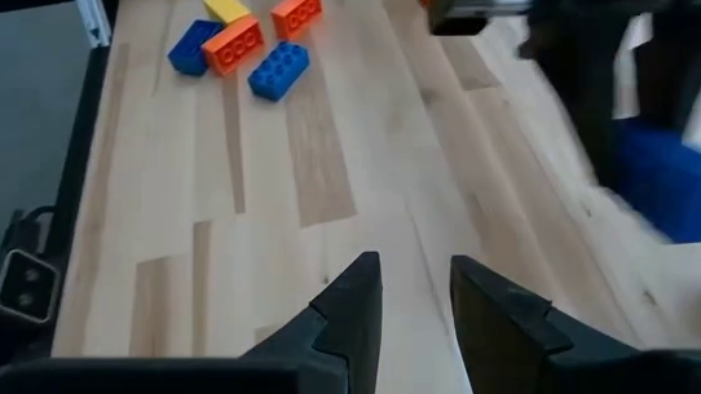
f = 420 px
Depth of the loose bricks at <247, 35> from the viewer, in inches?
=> 17.9 inches
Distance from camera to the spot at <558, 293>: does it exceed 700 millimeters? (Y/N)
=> N
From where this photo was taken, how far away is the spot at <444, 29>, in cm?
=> 18.9 centimeters
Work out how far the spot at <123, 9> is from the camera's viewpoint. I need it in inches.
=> 21.6 inches
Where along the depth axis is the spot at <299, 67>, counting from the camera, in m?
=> 0.438 meters
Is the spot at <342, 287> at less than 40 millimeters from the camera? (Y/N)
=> N
